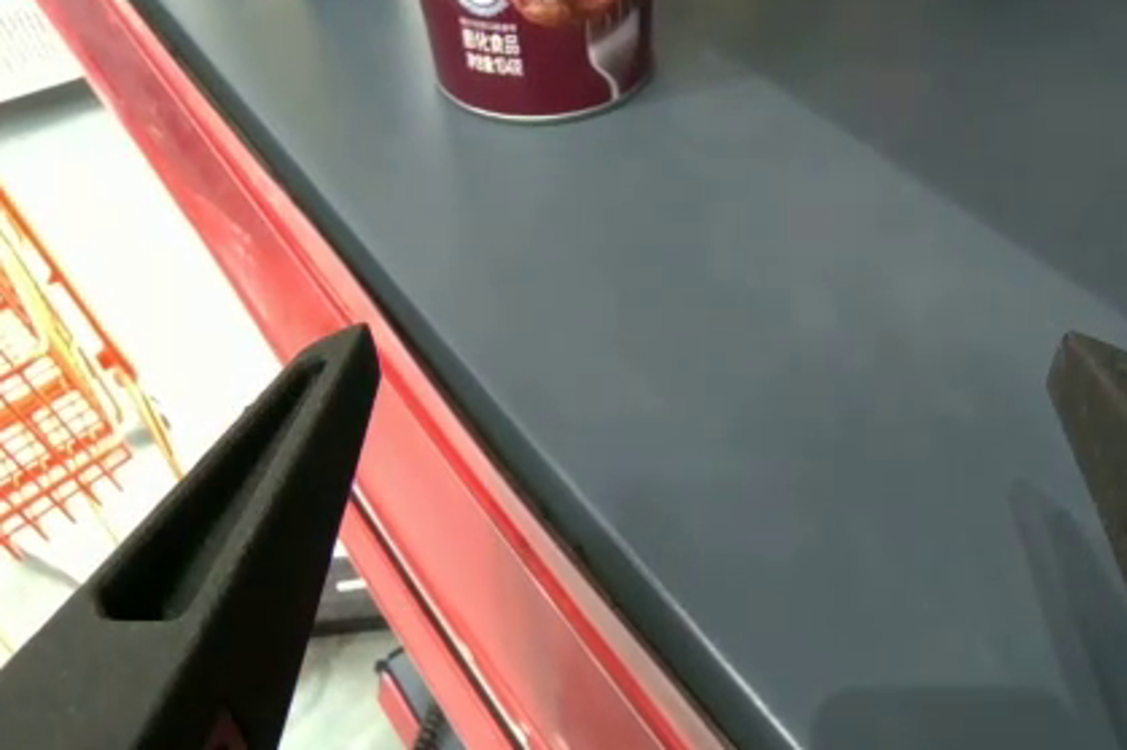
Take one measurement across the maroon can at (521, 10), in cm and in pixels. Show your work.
Real span ≈ 6.5 cm
Edge pixels: (423, 10), (652, 10)
Apparent span = 652 - 423 = 229 px
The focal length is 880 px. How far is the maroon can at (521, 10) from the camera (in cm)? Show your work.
Depth = focal length * real span / apparent span = 880 * 6.5 / 229 = 25.0 cm
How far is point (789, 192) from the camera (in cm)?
24.0
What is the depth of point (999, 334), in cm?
20.6
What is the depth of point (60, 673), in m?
0.07
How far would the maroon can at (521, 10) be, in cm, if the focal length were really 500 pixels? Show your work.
Depth = focal length * real span / apparent span = 500 * 6.5 / 229 = 14.2 cm
